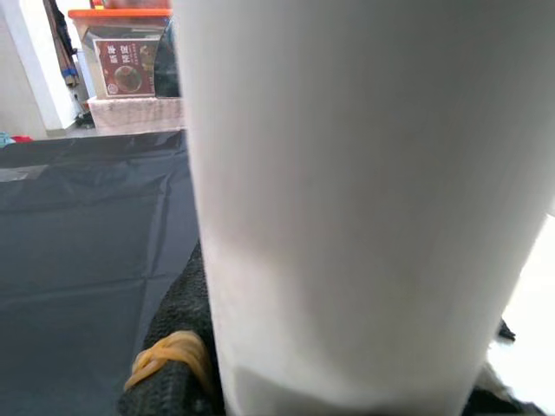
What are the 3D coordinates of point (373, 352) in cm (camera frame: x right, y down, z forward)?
(1.5, 2.3, 5.4)

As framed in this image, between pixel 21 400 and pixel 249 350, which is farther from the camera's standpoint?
pixel 21 400

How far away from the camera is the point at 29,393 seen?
26.8 cm

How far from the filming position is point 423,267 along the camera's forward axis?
48mm

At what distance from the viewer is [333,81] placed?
0.131 ft

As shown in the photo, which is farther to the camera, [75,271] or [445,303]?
[75,271]

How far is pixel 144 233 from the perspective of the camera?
0.46 m

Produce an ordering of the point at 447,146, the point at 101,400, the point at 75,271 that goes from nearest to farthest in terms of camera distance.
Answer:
the point at 447,146 < the point at 101,400 < the point at 75,271

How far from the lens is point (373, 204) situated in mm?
44

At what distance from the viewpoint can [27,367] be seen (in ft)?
0.95

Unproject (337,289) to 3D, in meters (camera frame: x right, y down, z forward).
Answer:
(0.008, 0.012, 0.050)

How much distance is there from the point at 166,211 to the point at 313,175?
0.49 metres

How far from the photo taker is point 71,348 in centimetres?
30.3

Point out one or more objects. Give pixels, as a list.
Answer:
- storage box (127, 77)

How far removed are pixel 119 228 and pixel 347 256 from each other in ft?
1.59

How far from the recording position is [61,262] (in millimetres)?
412

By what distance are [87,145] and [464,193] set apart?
2.887ft
